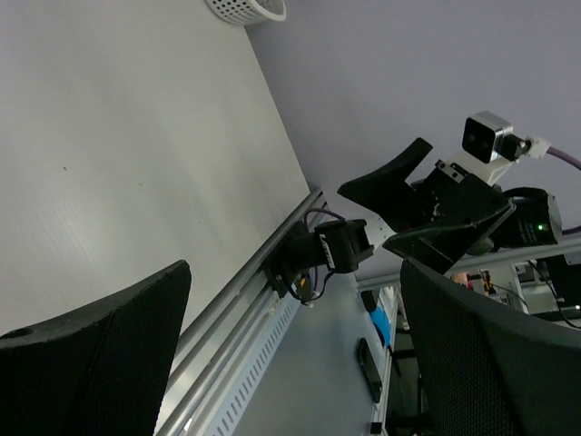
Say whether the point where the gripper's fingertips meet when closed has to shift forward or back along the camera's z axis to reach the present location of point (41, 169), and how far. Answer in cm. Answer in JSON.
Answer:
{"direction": "forward", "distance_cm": 15.5}

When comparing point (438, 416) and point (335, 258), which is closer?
point (438, 416)

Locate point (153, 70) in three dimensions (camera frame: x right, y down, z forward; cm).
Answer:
(-18.9, -19.9, 47.1)

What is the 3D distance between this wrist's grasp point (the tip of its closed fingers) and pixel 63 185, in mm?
273

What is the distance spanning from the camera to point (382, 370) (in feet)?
3.379

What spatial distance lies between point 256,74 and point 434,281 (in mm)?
744

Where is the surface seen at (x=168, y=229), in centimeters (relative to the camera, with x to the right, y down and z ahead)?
(-15.1, 1.1, 42.1)

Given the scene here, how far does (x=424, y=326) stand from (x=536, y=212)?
336mm

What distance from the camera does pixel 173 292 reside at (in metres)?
0.128

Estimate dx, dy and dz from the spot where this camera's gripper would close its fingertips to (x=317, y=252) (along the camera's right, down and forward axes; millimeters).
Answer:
(39, 39, 471)

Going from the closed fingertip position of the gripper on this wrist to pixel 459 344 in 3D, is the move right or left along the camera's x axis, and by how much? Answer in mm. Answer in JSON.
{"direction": "right", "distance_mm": 45}

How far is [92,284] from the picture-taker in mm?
319

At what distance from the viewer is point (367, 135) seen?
0.848 metres

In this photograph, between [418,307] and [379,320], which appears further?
[379,320]

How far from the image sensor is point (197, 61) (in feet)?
1.873

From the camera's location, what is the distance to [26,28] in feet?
1.068

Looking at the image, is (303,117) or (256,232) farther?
(303,117)

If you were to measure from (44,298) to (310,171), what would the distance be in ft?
2.328

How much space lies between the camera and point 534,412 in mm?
66

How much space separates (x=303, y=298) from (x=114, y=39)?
19.75 inches

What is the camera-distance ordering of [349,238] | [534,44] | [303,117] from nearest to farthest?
[349,238] → [534,44] → [303,117]

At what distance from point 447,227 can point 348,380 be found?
0.575m

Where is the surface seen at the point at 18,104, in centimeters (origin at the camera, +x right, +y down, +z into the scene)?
(-23.7, -9.8, 30.1)

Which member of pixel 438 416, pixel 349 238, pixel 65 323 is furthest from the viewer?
pixel 349 238

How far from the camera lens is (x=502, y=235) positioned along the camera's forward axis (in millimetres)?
398

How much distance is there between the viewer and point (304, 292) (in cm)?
68.3

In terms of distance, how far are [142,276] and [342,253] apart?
31.7 centimetres
